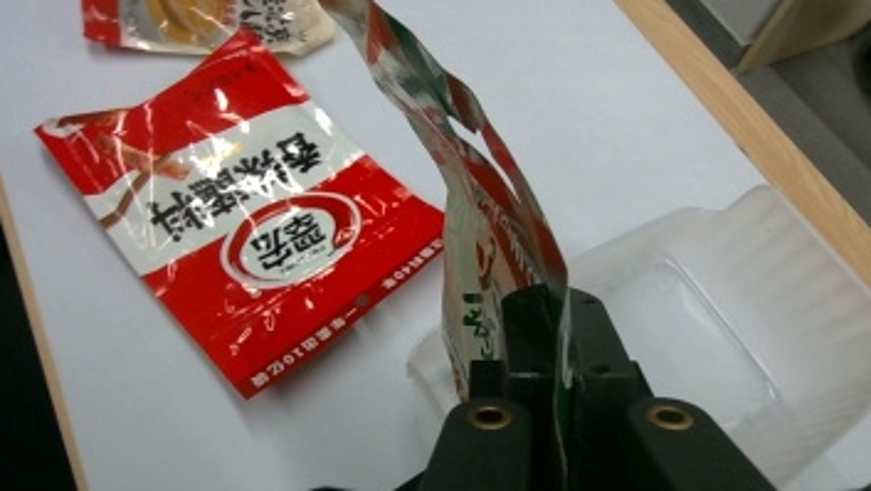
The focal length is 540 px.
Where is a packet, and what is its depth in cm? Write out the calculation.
Location: (262, 225)
Endpoints: (138, 274), (326, 118)
Span in the image = √((326 − 138)² + (274 − 118)²) = 244 px
True span ≈ 15.6 cm
Depth = focal length × true span / span in the image = 540 × 15.6 / 244 = 34.5 cm
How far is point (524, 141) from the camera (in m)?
0.405
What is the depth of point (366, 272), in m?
0.312
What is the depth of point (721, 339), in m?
0.357
